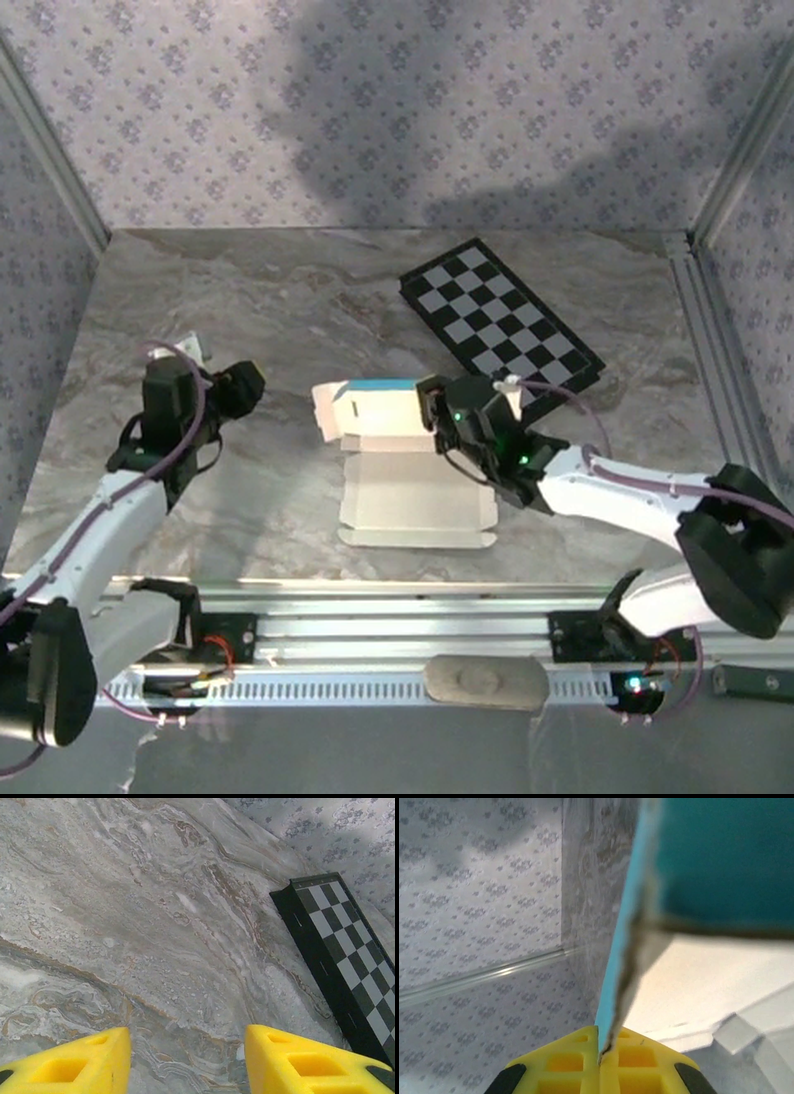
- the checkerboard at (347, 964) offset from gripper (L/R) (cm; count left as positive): -23.6
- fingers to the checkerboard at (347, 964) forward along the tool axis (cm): 27.6
